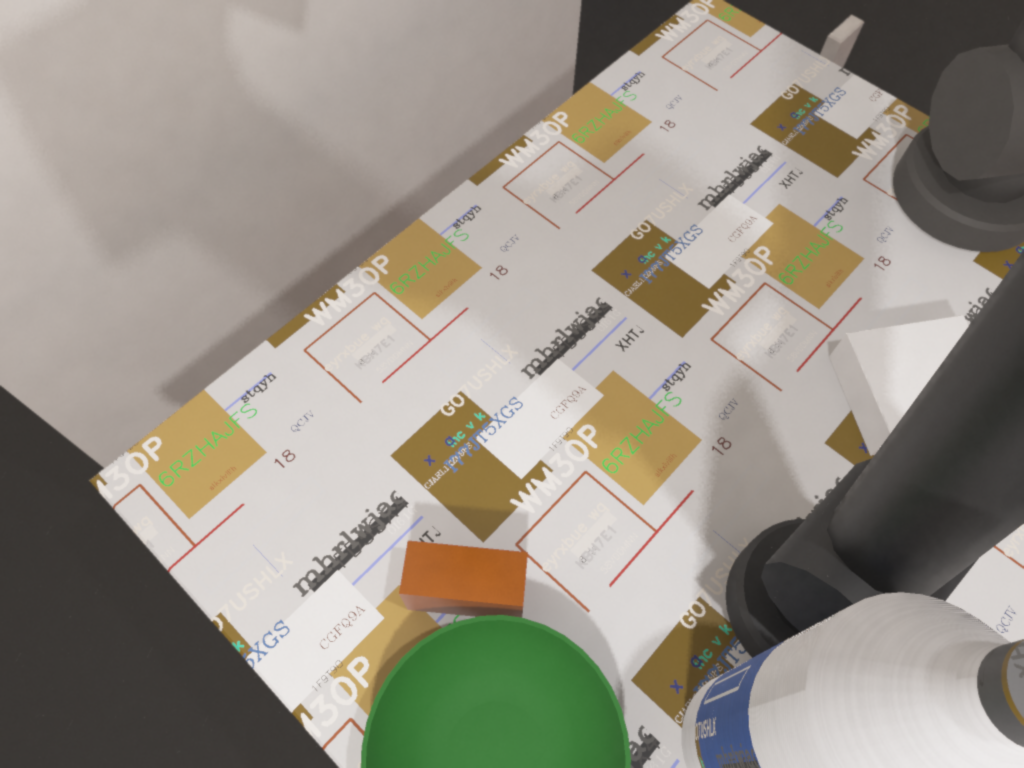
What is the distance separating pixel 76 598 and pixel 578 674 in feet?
4.25

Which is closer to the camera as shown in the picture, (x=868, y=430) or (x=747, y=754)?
(x=747, y=754)

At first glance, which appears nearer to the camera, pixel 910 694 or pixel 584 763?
pixel 910 694

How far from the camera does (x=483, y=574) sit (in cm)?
49.2

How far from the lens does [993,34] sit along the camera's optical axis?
215.6cm

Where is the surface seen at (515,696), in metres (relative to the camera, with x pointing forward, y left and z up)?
(0.501, -0.002, -0.200)

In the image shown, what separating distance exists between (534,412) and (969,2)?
233.5cm

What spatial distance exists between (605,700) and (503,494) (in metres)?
0.16

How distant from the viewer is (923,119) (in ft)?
2.43

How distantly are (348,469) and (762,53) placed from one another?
0.58 meters

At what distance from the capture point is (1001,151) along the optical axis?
57.4 centimetres

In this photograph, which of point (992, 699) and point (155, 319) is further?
point (155, 319)

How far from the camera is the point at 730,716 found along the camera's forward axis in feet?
1.27

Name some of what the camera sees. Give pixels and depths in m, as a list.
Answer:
- block (463, 580): 0.490 m

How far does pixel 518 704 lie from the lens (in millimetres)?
500

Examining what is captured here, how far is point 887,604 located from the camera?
0.29 metres

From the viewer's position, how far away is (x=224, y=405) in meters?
0.60

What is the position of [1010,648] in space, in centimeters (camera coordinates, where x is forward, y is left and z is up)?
(22.5, -14.3, -7.6)
